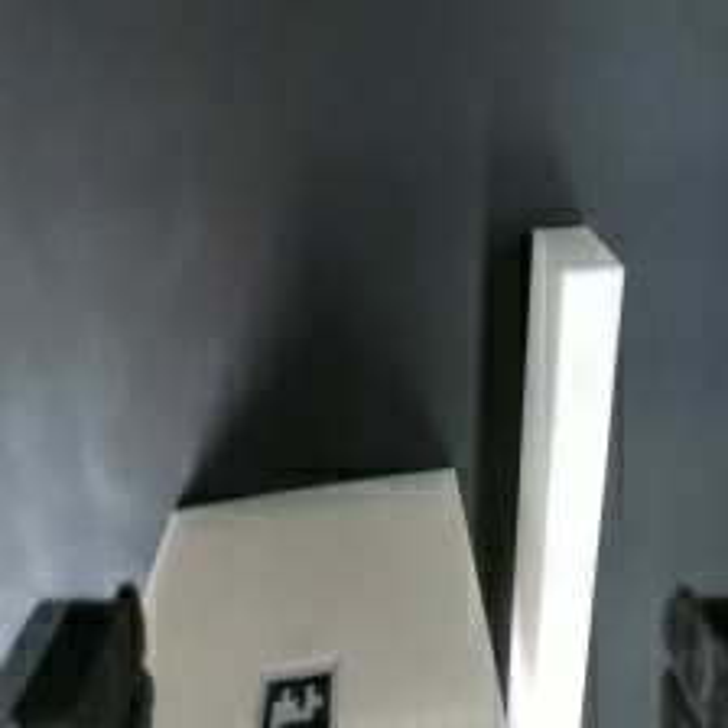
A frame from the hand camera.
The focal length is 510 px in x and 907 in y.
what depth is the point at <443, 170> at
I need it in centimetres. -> 19.1 centimetres
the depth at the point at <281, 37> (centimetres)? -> 17.9 centimetres
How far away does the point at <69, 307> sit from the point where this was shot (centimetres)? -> 19.8 centimetres
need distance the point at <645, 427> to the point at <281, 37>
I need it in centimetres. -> 17.0 centimetres
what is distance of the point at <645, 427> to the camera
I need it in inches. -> 8.5 inches
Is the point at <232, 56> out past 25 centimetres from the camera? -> no
